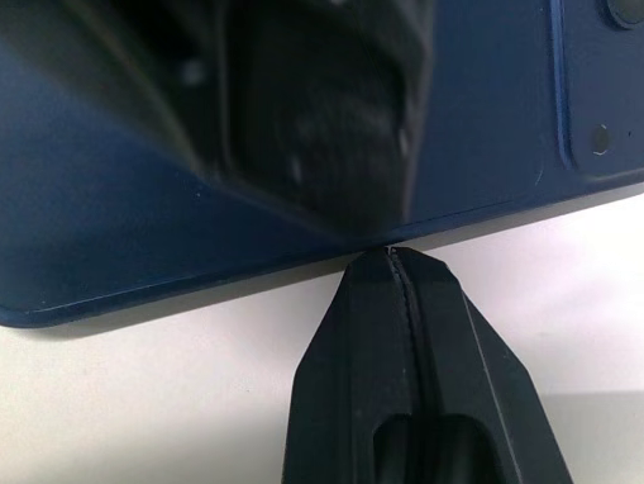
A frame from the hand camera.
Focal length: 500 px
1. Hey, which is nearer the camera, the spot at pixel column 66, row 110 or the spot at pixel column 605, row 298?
spot at pixel column 66, row 110
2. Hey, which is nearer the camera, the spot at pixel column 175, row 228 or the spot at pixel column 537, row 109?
spot at pixel column 175, row 228
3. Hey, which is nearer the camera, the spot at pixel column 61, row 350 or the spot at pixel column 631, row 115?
spot at pixel column 61, row 350
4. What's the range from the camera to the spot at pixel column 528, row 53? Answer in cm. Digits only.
10.1
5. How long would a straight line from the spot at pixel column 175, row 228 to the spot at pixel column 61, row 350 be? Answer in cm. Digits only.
3.3
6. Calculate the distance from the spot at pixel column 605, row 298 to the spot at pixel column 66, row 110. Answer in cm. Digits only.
12.7
